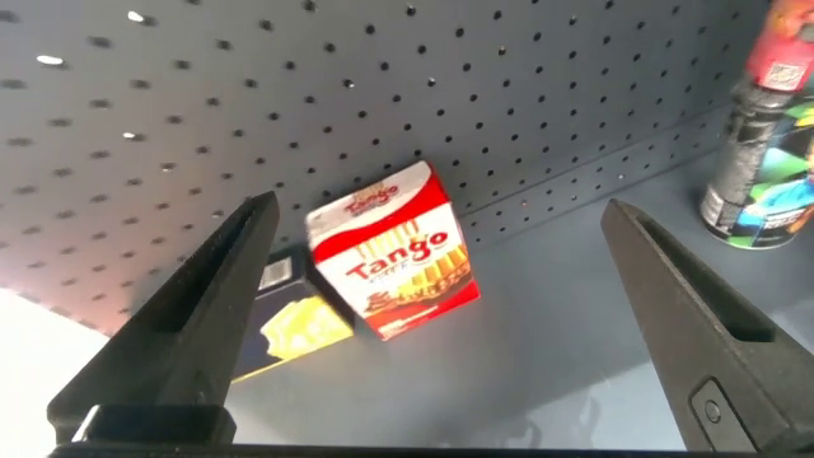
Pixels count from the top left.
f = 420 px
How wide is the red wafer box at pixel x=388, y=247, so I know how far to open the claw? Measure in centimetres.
10.1cm
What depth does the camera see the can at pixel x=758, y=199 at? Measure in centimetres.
29.8cm
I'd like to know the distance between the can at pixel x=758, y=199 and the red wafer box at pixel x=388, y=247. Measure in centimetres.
27.0cm
